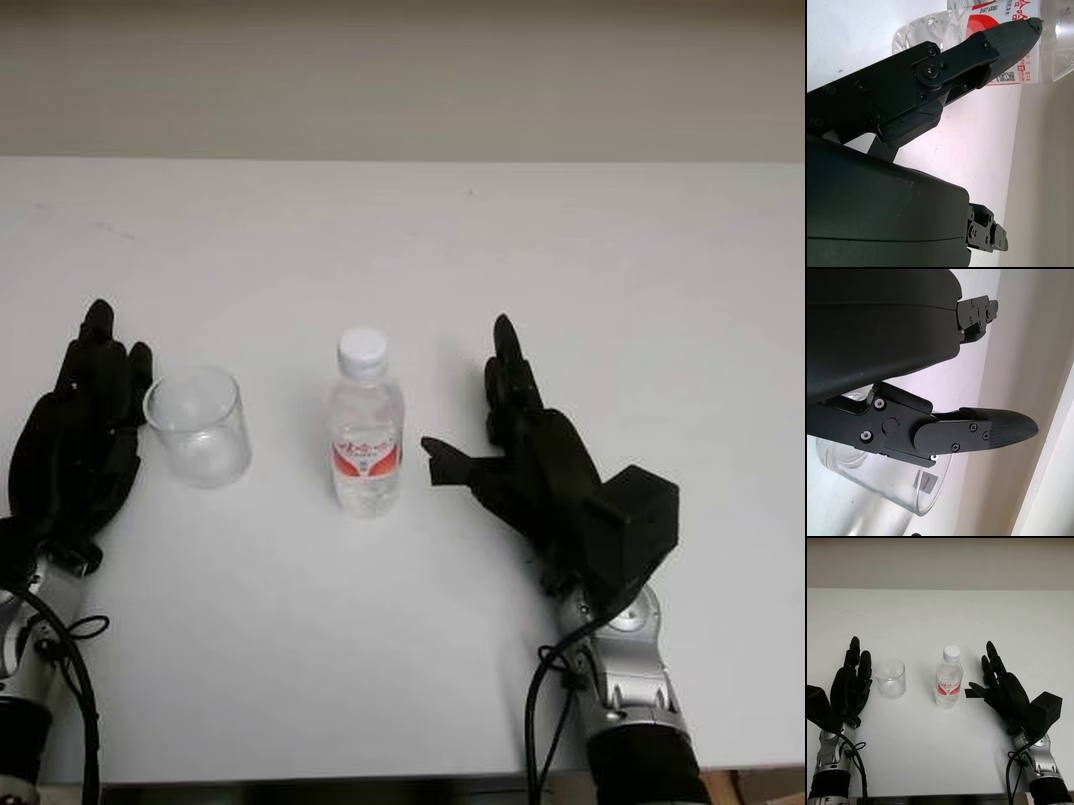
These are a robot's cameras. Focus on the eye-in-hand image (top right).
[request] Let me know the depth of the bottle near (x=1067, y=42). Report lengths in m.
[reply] about 0.135 m
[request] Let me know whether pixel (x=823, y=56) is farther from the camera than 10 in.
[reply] no
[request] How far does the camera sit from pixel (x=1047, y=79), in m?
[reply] about 0.158 m
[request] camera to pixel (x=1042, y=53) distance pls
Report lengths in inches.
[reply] about 5.6 in
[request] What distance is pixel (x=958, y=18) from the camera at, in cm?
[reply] about 16.2 cm
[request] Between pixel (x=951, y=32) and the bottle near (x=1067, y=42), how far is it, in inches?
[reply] about 3.2 in
